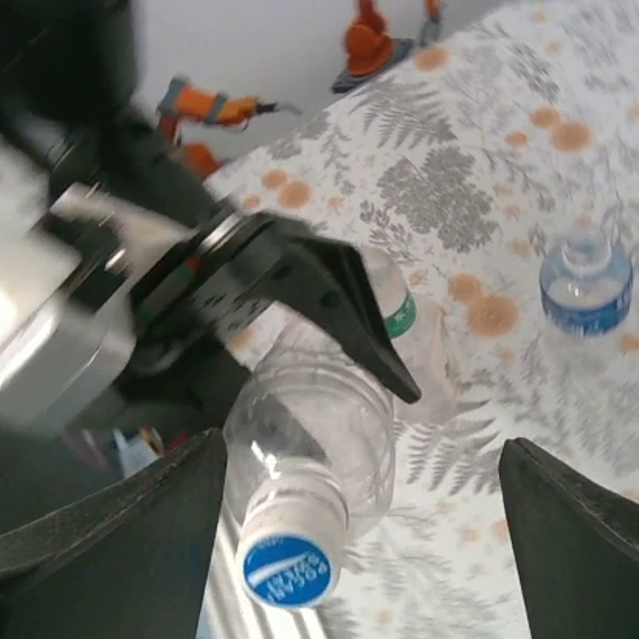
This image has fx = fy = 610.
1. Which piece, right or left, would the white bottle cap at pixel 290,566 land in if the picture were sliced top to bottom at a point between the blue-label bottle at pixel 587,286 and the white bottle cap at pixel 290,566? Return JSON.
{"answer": "left"}
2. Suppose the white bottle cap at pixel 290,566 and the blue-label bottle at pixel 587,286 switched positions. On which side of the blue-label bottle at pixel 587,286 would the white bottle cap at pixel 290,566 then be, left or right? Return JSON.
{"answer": "right"}
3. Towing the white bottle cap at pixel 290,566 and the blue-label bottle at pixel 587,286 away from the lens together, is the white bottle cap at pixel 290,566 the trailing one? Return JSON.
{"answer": "yes"}
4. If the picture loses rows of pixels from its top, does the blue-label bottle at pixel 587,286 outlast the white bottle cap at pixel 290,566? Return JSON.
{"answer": "no"}
